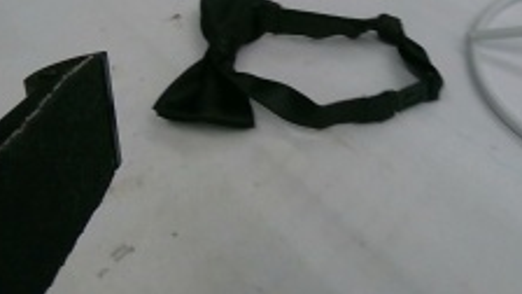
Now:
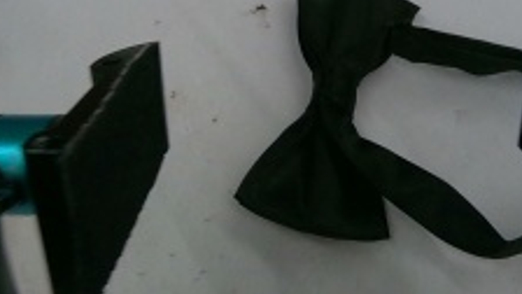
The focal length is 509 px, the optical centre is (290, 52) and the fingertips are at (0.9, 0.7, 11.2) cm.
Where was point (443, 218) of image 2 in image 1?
[287, 105]
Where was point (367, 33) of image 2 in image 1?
[244, 15]
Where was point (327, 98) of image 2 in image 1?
[216, 49]
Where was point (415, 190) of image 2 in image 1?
[270, 91]
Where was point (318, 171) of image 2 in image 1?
[206, 88]
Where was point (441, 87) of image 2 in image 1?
[295, 49]
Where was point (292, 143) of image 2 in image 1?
[190, 76]
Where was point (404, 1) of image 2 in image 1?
[270, 1]
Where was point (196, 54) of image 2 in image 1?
[130, 45]
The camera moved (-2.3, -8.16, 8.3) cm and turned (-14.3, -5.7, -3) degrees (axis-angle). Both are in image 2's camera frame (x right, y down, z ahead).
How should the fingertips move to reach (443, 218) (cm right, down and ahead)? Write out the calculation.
Same point in image 1: (287, 105)
Lens distortion: small
Corrected for the turn = (287, 105) rotated by (14.3, 5.7, 3) degrees = (339, -22)
Disparity in y = -22 - 218 = -240 px
Pixels from centre = -22 - 52 = -74 px
Depth = (focal length * move down - pixels from centre * move ahead) / disparity = (509 * (-8.16) - (-74) * 8.3) / (-240) = (-4153.44 - (-614.2)) / (-240) = -3539.24 / (-240) = 14.7 cm
Right of the camera = (x - centre x) * depth / focal length = (443 - 290) * 14.7 / 509 = 4.4 cm
Down from the camera = (y - centre y) * depth / focal length = (218 - 52) * 14.7 / 509 = 4.8 cm
Offset = (right, down, depth) - fingertips = (4.4, 4.8, 14.7) - (0.9, 0.7, 11.2) = (3.5, 4.1, 3.5) cm
Between the fingers? no
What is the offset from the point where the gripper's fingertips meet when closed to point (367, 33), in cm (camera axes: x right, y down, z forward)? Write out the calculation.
Same point in image 1: (244, 15)
Lens distortion: small
Corrected for the turn = (244, 15) rotated by (14.3, 5.7, 3) degrees = (299, -119)
Disparity in y = -119 - 33 = -152 px
Pixels from centre = -119 - 52 = -171 px
Depth = (focal length * move down - pixels from centre * move ahead) / disparity = (509 * (-8.16) - (-171) * 8.3) / (-152) = (-4153.44 - (-1419.3)) / (-152) = -2734.14 / (-152) = 18.0 cm
Right of the camera = (x - centre x) * depth / focal length = (367 - 290) * 18.0 / 509 = 2.7 cm
Down from the camera = (y - centre y) * depth / focal length = (33 - 52) * 18.0 / 509 = -0.7 cm
Offset = (right, down, depth) - fingertips = (2.7, -0.7, 18.0) - (0.9, 0.7, 11.2) = (1.8, -1.4, 6.8) cm
Between the fingers? no
